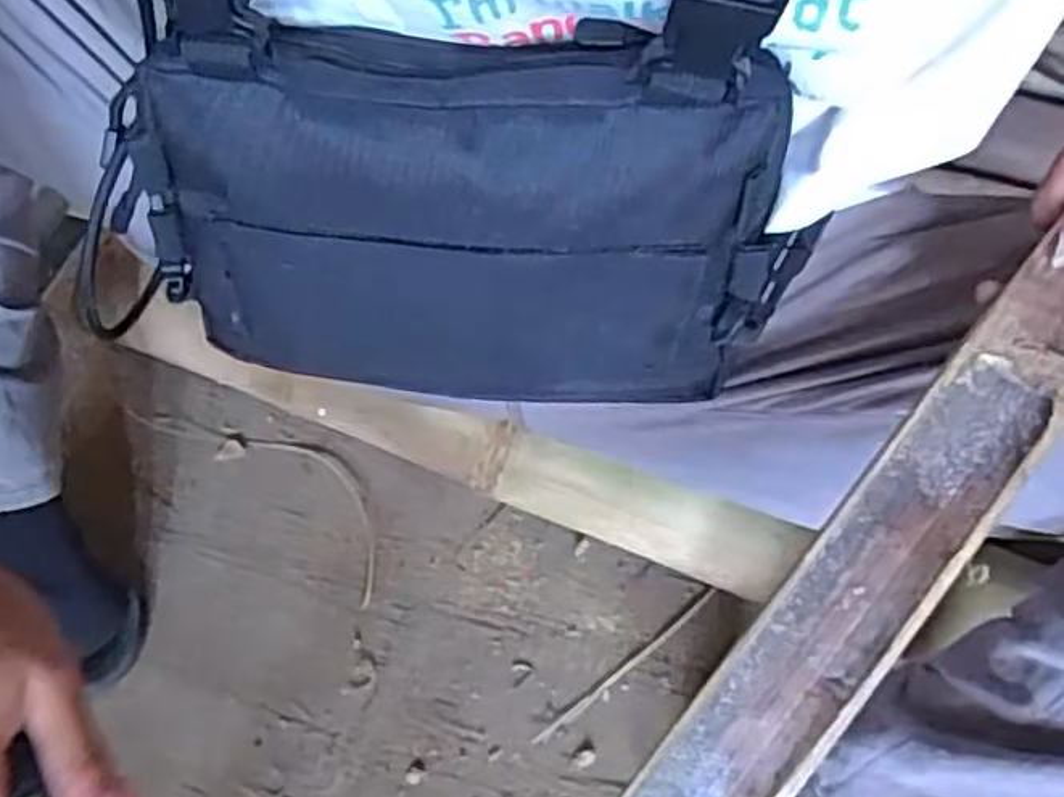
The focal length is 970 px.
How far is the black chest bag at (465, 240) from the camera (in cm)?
38.4
